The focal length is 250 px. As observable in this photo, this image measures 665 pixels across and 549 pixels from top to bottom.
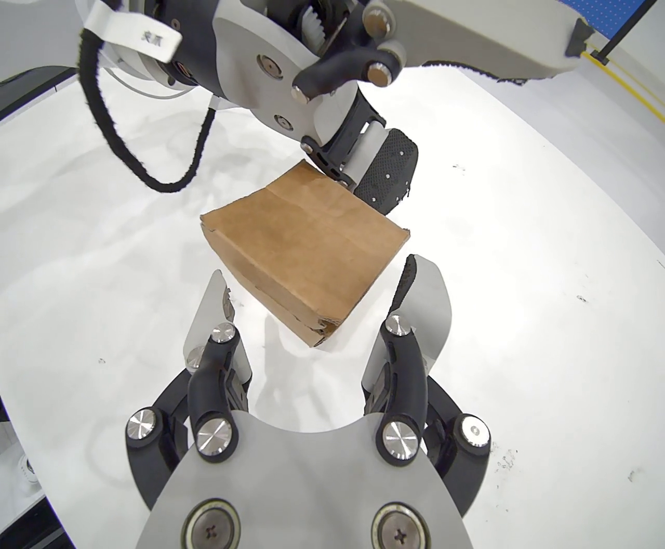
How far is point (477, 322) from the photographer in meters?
0.21

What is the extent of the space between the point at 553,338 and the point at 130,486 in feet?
1.15

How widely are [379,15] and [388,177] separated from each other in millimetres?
110

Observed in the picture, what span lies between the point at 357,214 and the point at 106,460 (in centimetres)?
23.8

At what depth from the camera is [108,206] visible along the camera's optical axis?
0.738ft

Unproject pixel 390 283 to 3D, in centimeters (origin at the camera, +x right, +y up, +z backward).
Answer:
(6.1, -1.6, -21.3)

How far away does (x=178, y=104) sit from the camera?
0.877ft

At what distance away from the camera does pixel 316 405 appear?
7.13 inches

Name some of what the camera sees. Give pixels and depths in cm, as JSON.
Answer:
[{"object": "white tabletop", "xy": [519, 208], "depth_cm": 24.5}, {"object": "carton", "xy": [306, 244], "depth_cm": 12.1}]

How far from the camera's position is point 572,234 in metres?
0.24

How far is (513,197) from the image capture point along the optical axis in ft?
0.82

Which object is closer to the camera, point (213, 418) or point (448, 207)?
point (213, 418)

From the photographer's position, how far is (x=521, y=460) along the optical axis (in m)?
0.17

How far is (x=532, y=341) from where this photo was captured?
0.20 m

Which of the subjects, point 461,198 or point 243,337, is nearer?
point 243,337

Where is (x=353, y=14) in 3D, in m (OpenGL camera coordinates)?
(0.011, 0.076, -0.070)

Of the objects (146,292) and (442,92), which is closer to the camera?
(146,292)

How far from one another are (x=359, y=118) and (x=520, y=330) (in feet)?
0.71
